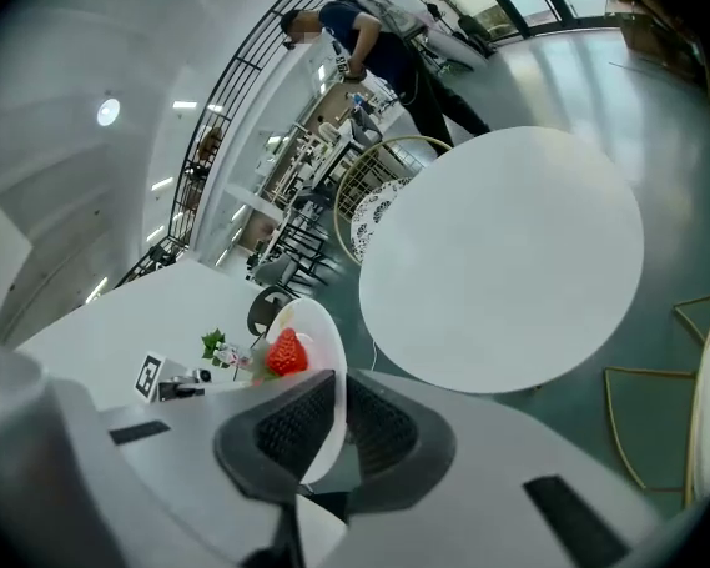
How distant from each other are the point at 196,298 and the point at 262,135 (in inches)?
164.43

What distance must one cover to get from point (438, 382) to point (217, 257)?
660.1 centimetres

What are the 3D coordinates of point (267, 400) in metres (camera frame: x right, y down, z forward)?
(-0.037, 0.050, 0.068)

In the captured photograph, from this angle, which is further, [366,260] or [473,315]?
[366,260]

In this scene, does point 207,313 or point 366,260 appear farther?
point 207,313

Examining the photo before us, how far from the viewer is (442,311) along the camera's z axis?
0.245 m

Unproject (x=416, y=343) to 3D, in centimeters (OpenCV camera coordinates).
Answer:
(8.6, 8.4, 25.3)

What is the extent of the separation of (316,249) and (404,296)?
112.19 inches

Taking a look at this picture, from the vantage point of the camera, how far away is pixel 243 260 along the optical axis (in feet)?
16.523

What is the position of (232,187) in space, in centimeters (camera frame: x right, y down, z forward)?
(-298.2, -237.5, 379.9)

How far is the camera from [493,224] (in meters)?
0.234

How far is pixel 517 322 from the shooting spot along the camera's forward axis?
0.541 feet

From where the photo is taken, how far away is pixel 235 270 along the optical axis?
4803 millimetres

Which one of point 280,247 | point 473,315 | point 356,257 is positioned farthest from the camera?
point 280,247

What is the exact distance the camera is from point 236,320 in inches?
106.83

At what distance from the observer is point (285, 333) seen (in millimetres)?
142

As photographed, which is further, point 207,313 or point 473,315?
point 207,313

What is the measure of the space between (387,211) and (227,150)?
16.460 feet

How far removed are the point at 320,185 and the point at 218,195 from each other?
385.8 cm

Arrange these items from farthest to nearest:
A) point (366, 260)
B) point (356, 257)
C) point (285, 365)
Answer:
point (356, 257) → point (366, 260) → point (285, 365)

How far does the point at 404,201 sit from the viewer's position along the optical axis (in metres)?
0.443

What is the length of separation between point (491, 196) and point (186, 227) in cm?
676.9

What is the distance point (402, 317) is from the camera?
295 millimetres
